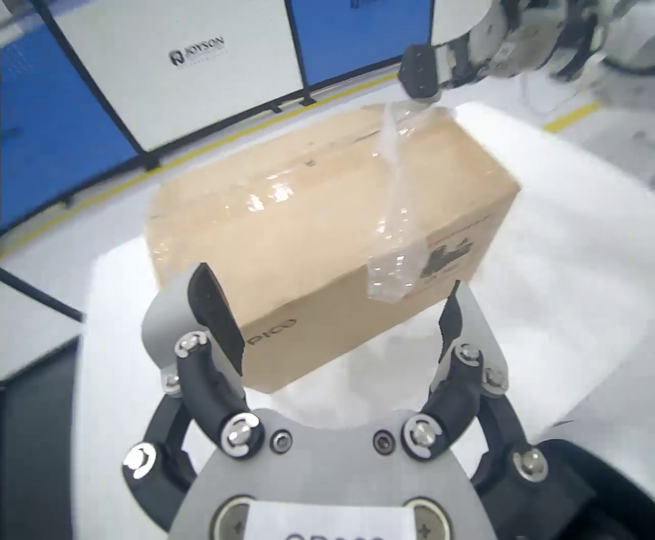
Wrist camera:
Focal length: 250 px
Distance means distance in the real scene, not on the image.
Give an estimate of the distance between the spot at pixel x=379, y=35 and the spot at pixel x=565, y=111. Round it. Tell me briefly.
1.7 metres
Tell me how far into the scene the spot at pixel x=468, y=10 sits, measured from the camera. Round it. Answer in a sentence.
It's roughly 2.3 metres from the lens.
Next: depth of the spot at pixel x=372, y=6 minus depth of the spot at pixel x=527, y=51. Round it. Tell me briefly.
by 1.8 metres
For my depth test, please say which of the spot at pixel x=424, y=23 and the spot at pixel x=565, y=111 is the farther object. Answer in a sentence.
That would be the spot at pixel x=424, y=23.
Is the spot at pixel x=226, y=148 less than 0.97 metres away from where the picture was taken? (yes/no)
No.
